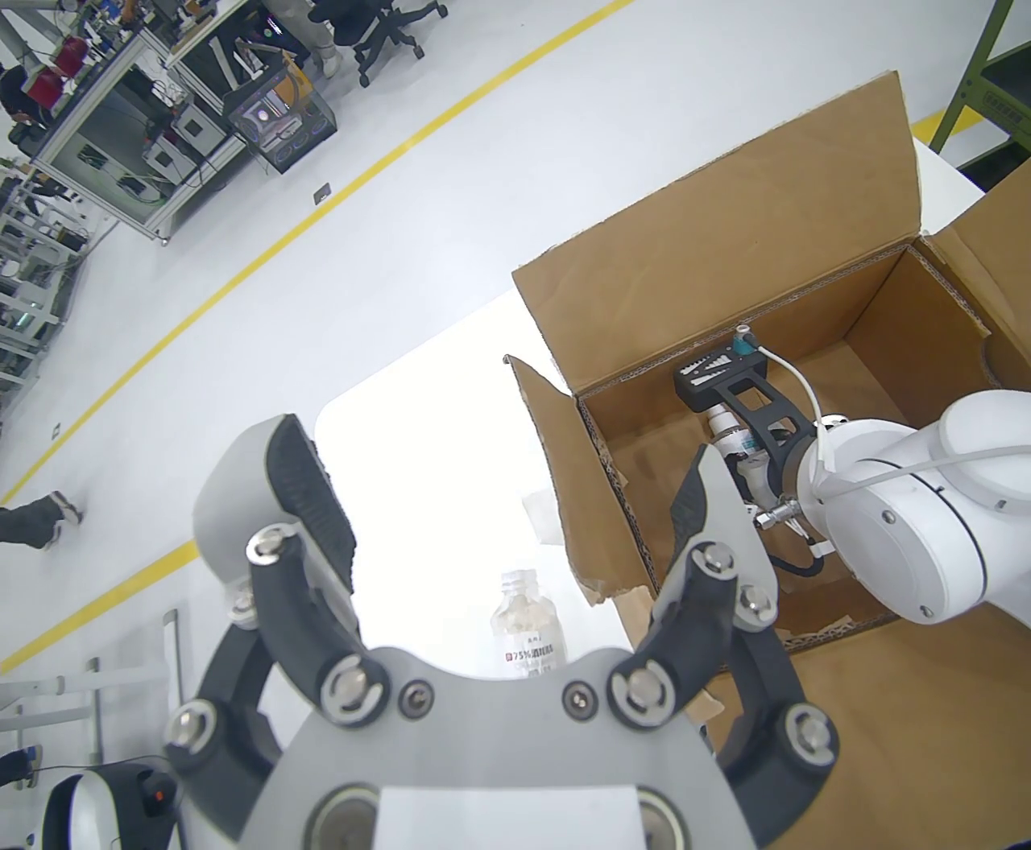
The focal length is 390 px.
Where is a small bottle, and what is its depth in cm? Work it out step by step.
Position in the image: (527, 629)
Edge pixels: (492, 629), (557, 617)
Span in the image = √((557 - 492)² + (629 - 617)²) = 66 px
Physical span ≈ 8.3 cm
Depth = focal length × physical span / span in the image = 390 × 8.3 / 66 = 49.0 cm
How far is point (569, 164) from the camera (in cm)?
149.9
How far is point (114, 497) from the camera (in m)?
2.006
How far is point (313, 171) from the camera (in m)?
2.209
